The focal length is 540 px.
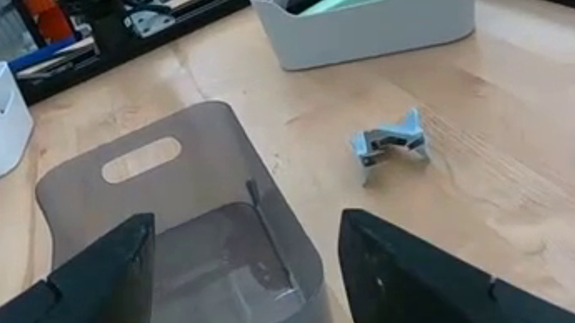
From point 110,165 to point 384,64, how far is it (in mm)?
265

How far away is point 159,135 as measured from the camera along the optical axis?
35.7cm

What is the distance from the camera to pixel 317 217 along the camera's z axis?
1.190ft

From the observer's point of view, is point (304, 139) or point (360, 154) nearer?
point (360, 154)

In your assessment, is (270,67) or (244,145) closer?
(244,145)

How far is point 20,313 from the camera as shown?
0.199ft

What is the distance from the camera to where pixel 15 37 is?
2653 mm

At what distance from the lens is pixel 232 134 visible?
0.353m

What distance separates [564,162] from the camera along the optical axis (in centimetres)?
34.6

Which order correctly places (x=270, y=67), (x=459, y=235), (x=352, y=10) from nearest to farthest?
(x=459, y=235), (x=352, y=10), (x=270, y=67)

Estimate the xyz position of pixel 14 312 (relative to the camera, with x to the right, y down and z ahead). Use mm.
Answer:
(-33, 18, 61)

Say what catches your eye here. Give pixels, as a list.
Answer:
- grey see-through bin (192, 252)

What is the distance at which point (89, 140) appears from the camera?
1.783ft

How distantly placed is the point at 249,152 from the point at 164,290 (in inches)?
4.14

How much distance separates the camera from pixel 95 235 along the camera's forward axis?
0.365 m

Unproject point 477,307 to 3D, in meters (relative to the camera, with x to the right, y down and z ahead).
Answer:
(0.023, 0.018, 0.071)

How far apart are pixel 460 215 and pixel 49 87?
0.551 m

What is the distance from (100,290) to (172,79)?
56.2 centimetres
